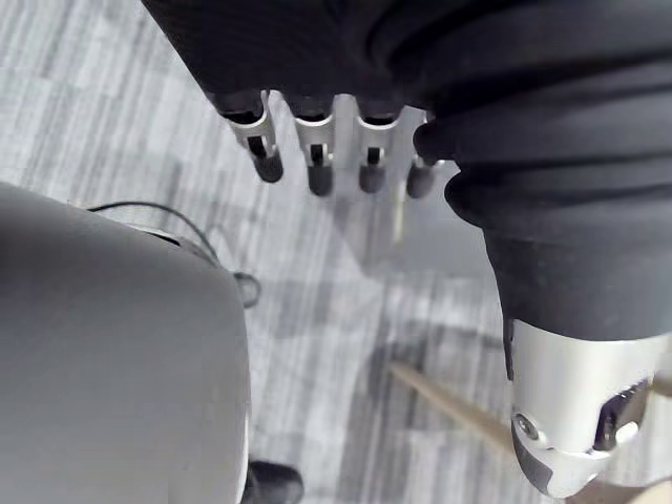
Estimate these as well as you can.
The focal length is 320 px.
From where the picture was taken, point (x=76, y=263) is about 8.1 centimetres away.
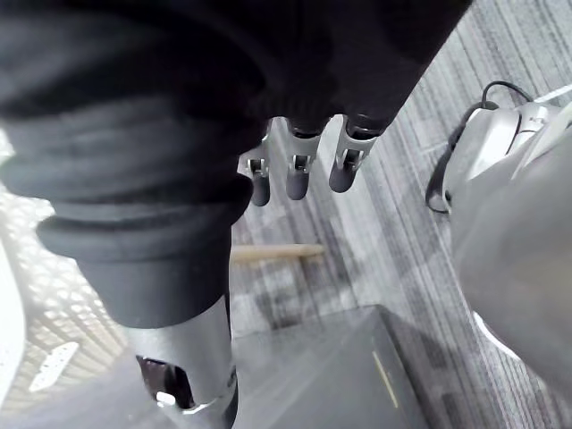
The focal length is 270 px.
From where the picture was taken, point (x=549, y=270) is about 12.6 centimetres away.
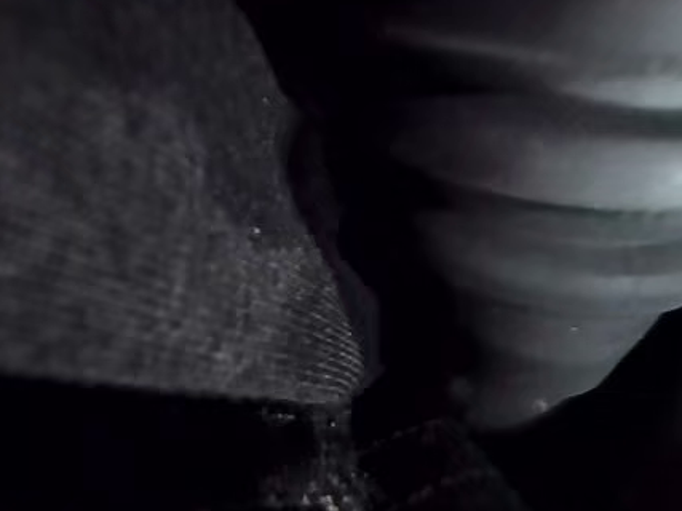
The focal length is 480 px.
From where the picture was taken, point (x=210, y=304) is about 8.5 centimetres away.
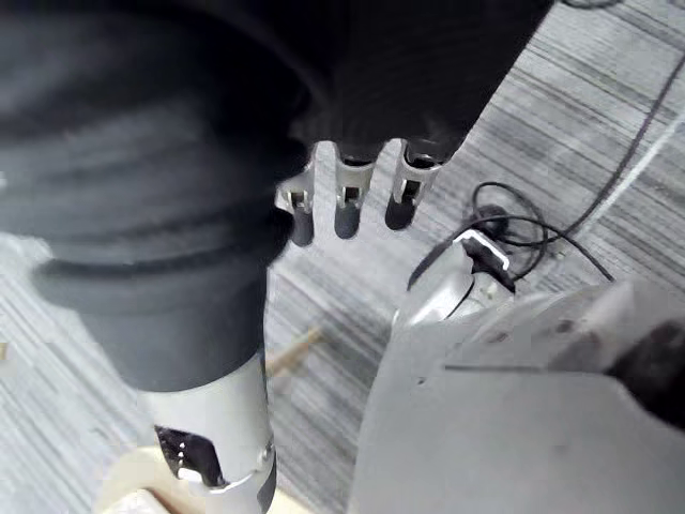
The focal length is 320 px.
From where the picture was taken, point (x=505, y=180) is about 52.4 centimetres away.
